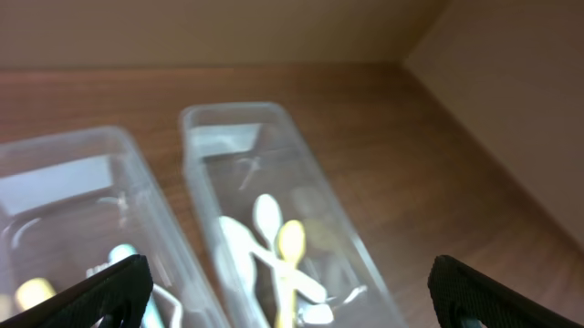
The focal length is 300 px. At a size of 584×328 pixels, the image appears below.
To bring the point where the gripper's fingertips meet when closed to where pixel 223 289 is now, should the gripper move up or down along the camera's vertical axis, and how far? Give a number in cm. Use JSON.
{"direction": "down", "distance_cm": 10.2}

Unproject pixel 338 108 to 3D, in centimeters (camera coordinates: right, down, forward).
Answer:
(9.2, -11.4, 60.6)

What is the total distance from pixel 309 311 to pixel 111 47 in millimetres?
449

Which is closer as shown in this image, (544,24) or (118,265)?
(118,265)

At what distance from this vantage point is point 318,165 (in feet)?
1.608

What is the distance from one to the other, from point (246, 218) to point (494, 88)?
0.658m

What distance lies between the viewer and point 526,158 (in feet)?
2.181

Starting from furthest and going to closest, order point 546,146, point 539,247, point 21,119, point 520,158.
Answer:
point 520,158, point 546,146, point 539,247, point 21,119

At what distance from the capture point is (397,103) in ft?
2.330

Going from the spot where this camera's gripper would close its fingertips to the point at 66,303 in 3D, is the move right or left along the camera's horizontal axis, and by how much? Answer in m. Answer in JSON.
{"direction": "left", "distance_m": 0.047}

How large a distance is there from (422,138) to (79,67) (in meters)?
0.647

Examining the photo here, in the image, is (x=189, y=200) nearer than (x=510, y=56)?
Yes

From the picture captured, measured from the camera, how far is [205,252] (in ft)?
1.115

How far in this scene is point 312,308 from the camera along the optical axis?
0.339 metres

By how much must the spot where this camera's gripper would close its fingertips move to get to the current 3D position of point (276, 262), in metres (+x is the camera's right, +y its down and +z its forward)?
(-0.019, 0.081, 0.249)

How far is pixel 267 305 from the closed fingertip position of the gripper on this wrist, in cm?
25.3

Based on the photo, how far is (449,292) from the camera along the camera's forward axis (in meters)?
0.084

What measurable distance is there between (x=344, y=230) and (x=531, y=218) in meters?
0.470

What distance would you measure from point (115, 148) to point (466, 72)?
0.776 metres

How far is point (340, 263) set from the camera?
15.52 inches

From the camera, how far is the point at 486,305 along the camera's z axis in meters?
0.069

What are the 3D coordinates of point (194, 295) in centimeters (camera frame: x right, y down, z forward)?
(-10.3, 13.8, 30.9)

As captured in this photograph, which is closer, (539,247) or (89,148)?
(89,148)

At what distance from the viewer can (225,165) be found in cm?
42.0

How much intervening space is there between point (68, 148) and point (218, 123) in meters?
0.156

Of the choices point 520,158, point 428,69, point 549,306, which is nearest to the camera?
point 549,306

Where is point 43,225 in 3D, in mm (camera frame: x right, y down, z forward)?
(-253, 62, 297)
